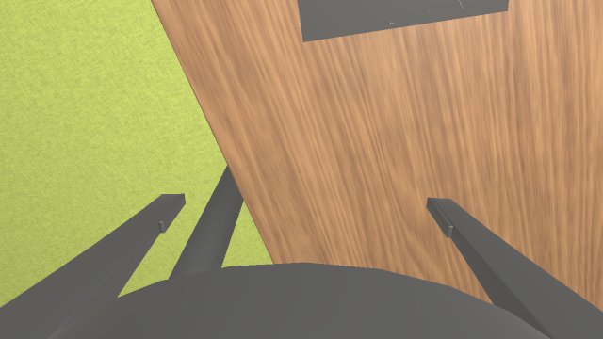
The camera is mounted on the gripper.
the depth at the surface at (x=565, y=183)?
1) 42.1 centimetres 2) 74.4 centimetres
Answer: 1
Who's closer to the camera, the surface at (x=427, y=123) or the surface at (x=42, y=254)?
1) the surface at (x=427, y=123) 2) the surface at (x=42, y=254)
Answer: 1
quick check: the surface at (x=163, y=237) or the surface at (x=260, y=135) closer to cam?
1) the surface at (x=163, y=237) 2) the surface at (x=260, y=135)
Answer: 2
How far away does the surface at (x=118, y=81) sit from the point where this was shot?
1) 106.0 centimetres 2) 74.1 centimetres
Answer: 1
